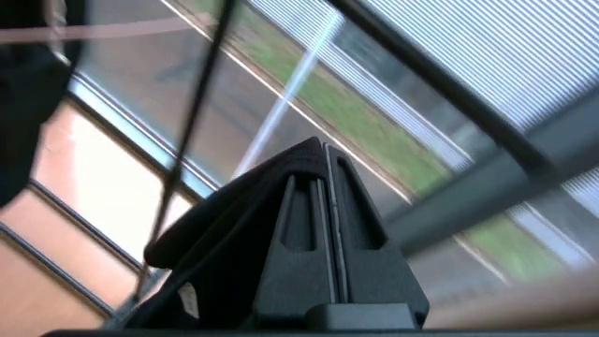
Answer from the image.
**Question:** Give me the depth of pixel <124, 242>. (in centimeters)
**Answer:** 108.0 centimeters

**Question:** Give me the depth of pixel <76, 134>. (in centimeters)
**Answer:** 119.3 centimeters

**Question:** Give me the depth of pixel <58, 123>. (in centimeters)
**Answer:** 120.0 centimeters

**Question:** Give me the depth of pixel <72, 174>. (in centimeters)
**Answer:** 111.0 centimeters

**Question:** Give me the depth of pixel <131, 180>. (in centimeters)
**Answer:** 120.8 centimeters

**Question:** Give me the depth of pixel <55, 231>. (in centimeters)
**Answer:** 99.8 centimeters

